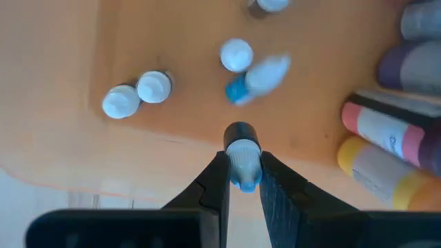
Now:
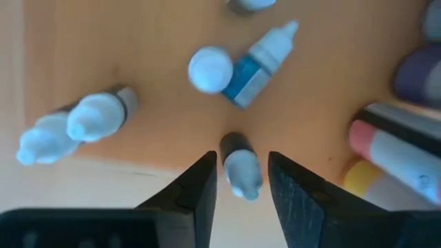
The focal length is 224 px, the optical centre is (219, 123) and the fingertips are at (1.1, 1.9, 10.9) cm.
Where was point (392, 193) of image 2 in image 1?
[374, 159]
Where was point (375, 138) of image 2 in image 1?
[360, 114]
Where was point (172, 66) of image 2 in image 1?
[204, 55]
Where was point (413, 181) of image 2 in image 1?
[387, 143]
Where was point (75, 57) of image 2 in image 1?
[131, 46]
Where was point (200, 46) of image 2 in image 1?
[225, 39]
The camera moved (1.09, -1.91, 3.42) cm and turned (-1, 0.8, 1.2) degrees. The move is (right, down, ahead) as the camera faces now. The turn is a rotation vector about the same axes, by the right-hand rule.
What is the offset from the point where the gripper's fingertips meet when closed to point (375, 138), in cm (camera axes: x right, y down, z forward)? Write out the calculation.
Same point in image 1: (360, 114)
Lens distortion: small
Without the rotation = (360, 114) rotated by (1, -0.8, -1.2) degrees = (356, 107)
Parallax in y = 107 - 138 = -31 px
Pixels from centre = 107 - 123 = -16 px
Depth = (focal length * move down - pixels from centre * move ahead) / parallax = (224 * (-1.91) - (-16) * 3.42) / (-31) = (-427.84 - (-54.72)) / (-31) = -373.12 / (-31) = 12.0 cm
Right of the camera = (x - centre x) * depth / focal length = (375 - 219) * 12.0 / 224 = 8.4 cm
Down from the camera = (y - centre y) * depth / focal length = (138 - 123) * 12.0 / 224 = 0.8 cm
From the fingertips = (right, down, depth) - fingertips = (8.4, 0.8, 12.0) - (1.1, 1.9, 10.9) = (7.3, -1.1, 1.1) cm
If I closed now, would that point be between the fingertips? no
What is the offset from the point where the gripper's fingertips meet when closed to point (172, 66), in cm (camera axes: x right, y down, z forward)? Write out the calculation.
Same point in image 1: (204, 55)
Lens distortion: small
Without the rotation = (204, 55) rotated by (1, -0.8, -1.2) degrees = (199, 51)
Parallax in x = 199 - 172 = 27 px
Pixels from centre = 199 - 219 = -20 px
Depth = (focal length * move right - pixels from centre * move ahead) / parallax = (224 * 1.09 - (-20) * 3.42) / 27 = (244.16 - (-68.4)) / 27 = 312.56 / 27 = 11.6 cm
Right of the camera = (x - centre x) * depth / focal length = (172 - 219) * 11.6 / 224 = -2.4 cm
Down from the camera = (y - centre y) * depth / focal length = (66 - 123) * 11.6 / 224 = -3.0 cm
From the fingertips = (right, down, depth) - fingertips = (-2.4, -3.0, 11.6) - (1.1, 1.9, 10.9) = (-3.5, -4.9, 0.7) cm
If I closed now, would that point be between the fingertips? no
